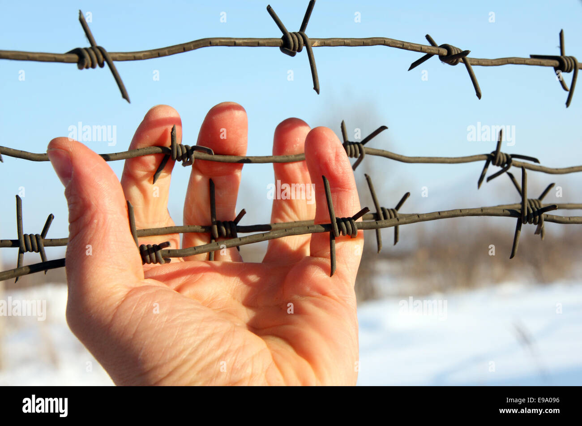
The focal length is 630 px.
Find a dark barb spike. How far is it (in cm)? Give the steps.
Location: (333, 225)
Endpoints: (323, 176), (333, 274)
Size in pixels = √((333 − 323)² + (274 − 176)²) = 99 px
Actual size ≈ 3.5 cm
Distance from the camera = focal length × actual size / size in pixels = 630 × 3.5 / 99 = 22.3 cm
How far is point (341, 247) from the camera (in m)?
0.234
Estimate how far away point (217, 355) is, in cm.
19.1
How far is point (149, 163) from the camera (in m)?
0.256
